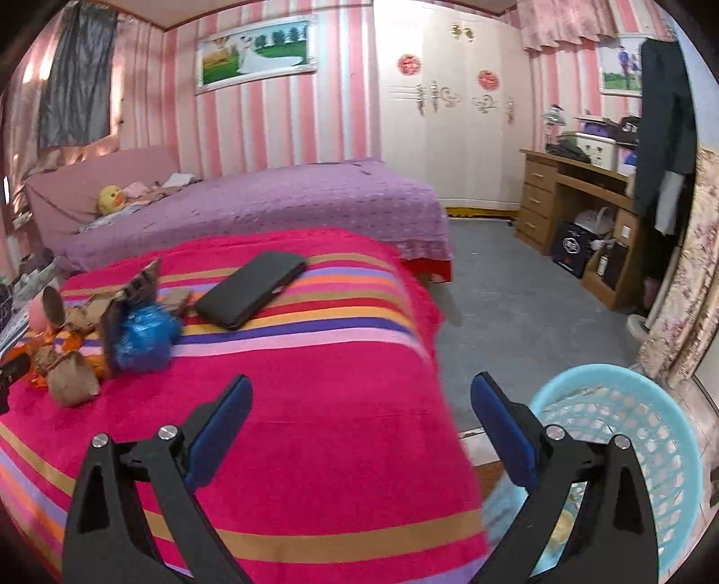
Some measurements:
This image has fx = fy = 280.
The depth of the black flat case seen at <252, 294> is 1 ft.
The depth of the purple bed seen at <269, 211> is 3 ft.
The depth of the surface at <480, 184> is 8 ft.
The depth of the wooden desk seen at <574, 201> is 5 ft.
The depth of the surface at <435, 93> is 6 ft.
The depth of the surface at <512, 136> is 7 ft.
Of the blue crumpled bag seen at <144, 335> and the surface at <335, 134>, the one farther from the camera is the surface at <335, 134>.
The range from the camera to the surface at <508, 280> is 5 ft.
